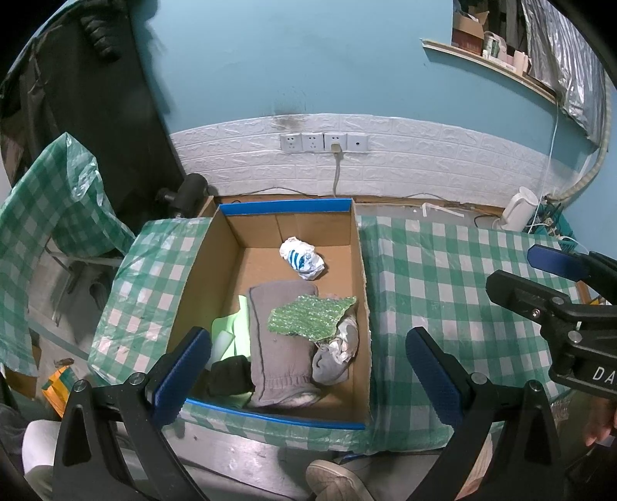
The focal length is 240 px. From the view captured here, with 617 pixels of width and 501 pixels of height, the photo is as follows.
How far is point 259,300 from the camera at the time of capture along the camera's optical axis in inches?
14.08

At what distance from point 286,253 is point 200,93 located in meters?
0.773

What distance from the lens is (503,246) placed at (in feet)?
1.311

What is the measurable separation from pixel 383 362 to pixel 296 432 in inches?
6.04

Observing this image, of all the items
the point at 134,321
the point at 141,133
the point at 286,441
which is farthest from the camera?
the point at 141,133

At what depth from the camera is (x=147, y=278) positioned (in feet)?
1.426

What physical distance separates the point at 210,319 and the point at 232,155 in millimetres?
799

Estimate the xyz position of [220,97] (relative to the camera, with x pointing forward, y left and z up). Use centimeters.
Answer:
(68.9, 32.2, 60.5)

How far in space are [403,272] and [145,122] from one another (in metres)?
1.005

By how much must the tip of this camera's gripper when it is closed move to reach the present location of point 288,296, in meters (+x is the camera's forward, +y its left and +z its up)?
(0.223, 0.028, -0.021)

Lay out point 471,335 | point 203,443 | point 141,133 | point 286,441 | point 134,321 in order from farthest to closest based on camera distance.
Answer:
point 141,133, point 203,443, point 134,321, point 471,335, point 286,441

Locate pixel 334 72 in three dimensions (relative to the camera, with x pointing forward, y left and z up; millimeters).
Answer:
(599, -89, 618)

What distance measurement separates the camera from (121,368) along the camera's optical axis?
30.8 centimetres

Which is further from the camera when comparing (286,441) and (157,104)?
(157,104)

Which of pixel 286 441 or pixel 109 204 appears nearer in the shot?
pixel 286 441

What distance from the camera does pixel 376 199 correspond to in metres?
1.019

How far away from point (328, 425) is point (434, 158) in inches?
38.77

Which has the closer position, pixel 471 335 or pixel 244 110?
pixel 471 335

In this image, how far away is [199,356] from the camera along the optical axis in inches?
3.64

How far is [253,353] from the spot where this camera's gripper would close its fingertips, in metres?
0.206

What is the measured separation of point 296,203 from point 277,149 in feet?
2.074

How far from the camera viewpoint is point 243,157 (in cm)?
91.5

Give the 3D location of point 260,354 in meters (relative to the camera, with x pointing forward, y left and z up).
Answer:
(0.289, 0.061, -0.124)

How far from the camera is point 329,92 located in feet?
2.175

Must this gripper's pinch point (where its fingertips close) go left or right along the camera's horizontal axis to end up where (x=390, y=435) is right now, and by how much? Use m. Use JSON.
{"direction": "right", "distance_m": 0.108}

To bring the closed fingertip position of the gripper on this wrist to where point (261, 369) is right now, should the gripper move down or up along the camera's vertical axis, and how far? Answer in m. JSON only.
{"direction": "down", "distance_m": 0.102}

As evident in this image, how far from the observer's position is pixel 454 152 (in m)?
0.759
